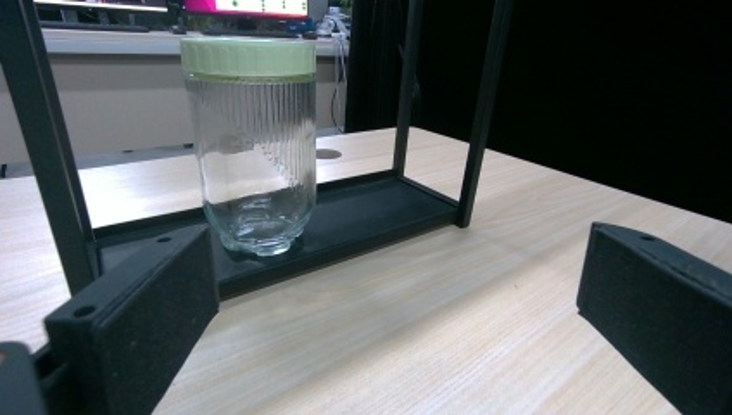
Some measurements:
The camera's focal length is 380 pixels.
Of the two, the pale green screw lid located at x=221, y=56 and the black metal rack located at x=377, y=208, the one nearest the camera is the pale green screw lid.
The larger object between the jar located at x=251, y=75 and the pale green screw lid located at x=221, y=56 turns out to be the jar.
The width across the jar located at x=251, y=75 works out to 73 mm.
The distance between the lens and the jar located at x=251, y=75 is 201 mm.
